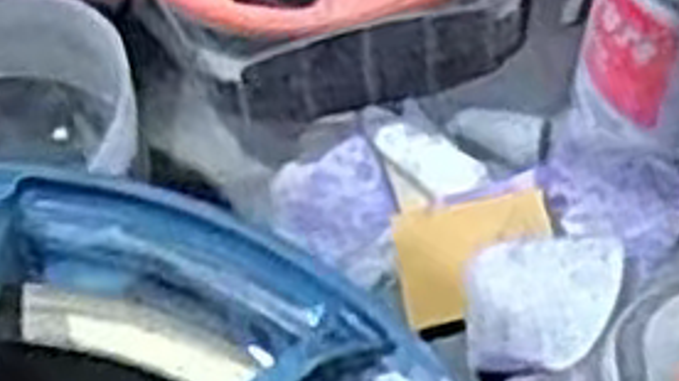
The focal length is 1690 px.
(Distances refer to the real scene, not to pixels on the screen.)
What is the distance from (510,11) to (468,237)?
0.373 ft

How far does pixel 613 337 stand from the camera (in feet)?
2.446

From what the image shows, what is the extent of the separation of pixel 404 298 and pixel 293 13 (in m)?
0.144

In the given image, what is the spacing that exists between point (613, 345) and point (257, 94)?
20.4cm

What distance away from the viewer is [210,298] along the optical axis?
1.889 feet

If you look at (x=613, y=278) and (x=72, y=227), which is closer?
(x=72, y=227)

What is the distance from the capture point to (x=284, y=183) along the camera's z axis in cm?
82.7

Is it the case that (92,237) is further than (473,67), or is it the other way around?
(473,67)

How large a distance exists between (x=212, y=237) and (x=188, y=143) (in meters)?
0.270

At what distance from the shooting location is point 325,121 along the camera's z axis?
833 millimetres

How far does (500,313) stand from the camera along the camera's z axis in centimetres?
77.3

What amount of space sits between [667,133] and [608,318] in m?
0.093

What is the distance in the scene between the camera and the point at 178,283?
1.903 feet

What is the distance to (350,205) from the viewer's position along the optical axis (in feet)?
2.666

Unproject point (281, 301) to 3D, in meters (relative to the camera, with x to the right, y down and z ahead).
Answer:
(-0.019, 0.037, 0.563)

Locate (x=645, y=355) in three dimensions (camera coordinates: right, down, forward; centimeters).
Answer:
(12.9, 7.0, 71.6)

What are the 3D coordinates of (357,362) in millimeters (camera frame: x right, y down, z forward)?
(6, 54, 535)

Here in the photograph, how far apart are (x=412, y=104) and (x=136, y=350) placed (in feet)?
0.915

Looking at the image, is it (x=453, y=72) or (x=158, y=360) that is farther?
(x=453, y=72)

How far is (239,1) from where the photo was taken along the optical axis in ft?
2.661

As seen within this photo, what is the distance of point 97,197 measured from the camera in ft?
1.931
